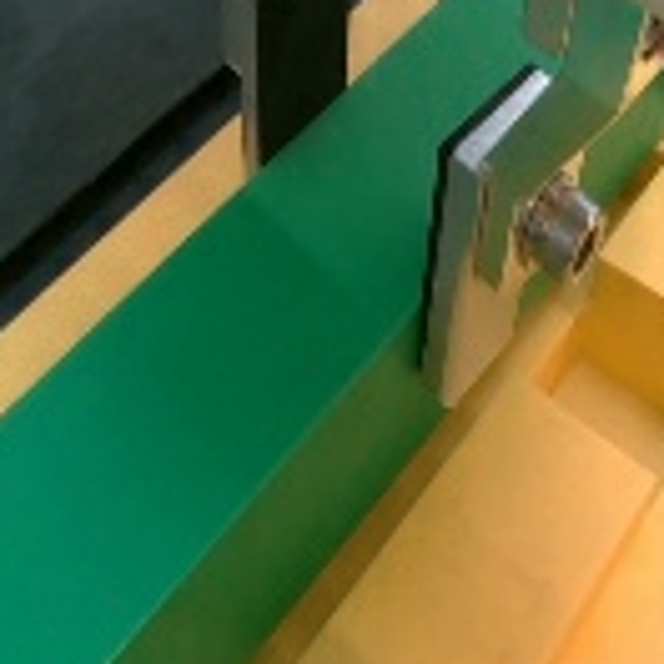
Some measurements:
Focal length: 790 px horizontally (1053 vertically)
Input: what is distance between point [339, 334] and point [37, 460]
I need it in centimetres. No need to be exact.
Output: I'd say 5 cm.
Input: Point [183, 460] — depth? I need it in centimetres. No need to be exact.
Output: Maybe 11 cm.
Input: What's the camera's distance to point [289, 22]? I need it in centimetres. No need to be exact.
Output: It's 14 cm away.
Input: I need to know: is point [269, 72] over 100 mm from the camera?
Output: yep
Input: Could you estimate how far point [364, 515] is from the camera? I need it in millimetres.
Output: About 157 mm from the camera.
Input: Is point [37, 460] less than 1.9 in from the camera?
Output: nope
